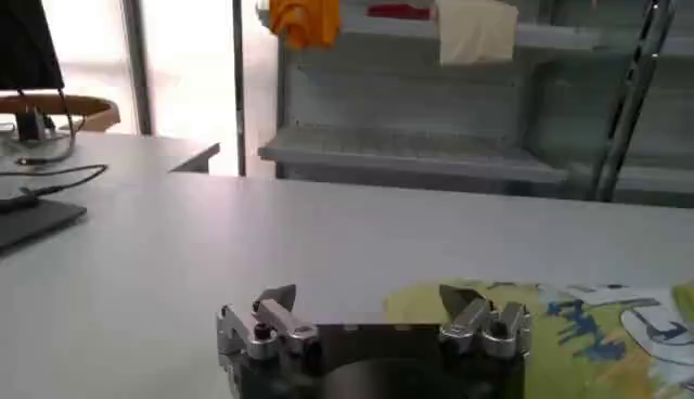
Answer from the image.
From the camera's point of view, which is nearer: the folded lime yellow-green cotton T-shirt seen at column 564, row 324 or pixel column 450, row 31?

The folded lime yellow-green cotton T-shirt seen at column 564, row 324 is the nearer one.

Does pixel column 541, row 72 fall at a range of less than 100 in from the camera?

Yes

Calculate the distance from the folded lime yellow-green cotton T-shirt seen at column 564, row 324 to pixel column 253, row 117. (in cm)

Roughly 147.8 cm.

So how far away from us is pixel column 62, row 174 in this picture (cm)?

I'd say 51.5 cm.

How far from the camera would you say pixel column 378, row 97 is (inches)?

Pixel column 378, row 97 sits about 52.3 in away.

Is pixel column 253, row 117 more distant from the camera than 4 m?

No

